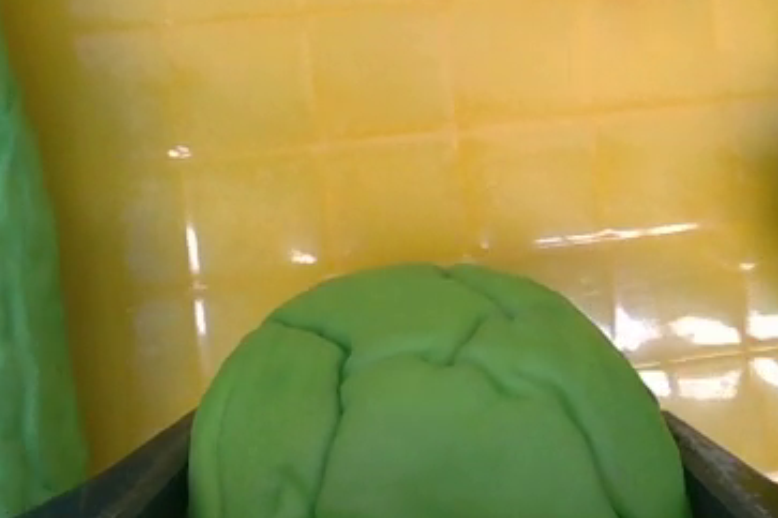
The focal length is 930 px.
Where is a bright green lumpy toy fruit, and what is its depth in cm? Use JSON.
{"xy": [440, 508], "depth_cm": 9.1}
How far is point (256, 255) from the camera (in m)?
0.182
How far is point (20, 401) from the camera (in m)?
0.145
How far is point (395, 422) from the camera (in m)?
0.094
